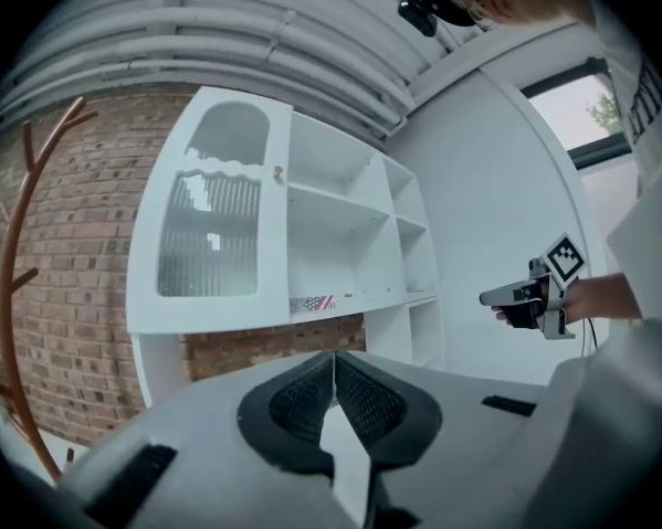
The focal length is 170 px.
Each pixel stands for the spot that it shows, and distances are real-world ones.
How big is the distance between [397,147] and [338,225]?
1232mm

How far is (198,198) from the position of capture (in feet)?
0.863

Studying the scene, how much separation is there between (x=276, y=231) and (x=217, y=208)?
12.8 centimetres

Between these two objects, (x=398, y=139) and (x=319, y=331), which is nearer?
(x=319, y=331)

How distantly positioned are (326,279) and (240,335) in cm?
38.5

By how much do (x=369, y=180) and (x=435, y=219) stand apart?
633 millimetres

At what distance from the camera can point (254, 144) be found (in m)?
0.340

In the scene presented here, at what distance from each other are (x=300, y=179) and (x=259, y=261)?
0.534 m

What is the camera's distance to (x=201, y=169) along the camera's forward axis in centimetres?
26.6

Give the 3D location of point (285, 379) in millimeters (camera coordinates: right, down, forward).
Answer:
(-23, 57, 72)

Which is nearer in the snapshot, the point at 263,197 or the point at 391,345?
the point at 263,197

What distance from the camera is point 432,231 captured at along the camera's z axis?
1.022m

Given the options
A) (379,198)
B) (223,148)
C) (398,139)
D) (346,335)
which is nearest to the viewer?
(223,148)

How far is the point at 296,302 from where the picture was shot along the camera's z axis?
41.4cm

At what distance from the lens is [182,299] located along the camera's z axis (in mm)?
220

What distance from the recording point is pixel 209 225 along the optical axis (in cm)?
26.8

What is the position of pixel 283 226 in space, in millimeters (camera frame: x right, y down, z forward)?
(-99, -79, 336)

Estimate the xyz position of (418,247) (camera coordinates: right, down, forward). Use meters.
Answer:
(0.432, -0.084, 0.768)

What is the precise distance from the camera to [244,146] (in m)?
0.326

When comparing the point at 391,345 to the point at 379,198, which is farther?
the point at 379,198

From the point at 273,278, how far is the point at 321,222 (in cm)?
36.2

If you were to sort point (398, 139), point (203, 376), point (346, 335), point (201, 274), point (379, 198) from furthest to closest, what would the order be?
point (398, 139) → point (346, 335) → point (379, 198) → point (203, 376) → point (201, 274)

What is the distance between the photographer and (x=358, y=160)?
2.262 feet
